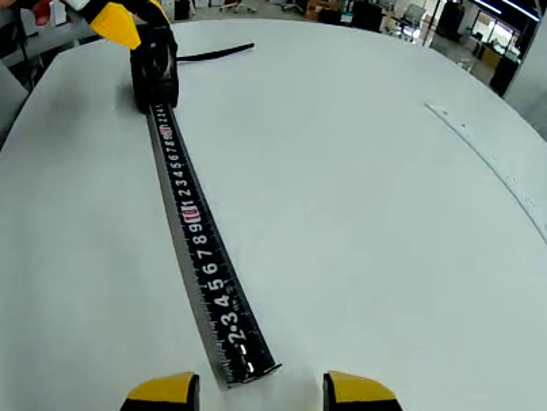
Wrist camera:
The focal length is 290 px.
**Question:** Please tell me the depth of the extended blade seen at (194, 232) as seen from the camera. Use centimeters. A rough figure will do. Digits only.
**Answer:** 16

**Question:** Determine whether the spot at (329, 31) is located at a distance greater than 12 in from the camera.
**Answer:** Yep.

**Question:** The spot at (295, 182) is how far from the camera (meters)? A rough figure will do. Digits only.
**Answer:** 0.22

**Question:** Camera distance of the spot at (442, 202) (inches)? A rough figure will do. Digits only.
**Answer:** 9

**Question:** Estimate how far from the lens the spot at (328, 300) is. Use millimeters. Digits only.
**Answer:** 159

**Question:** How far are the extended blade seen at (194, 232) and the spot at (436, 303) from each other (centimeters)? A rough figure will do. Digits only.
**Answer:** 17

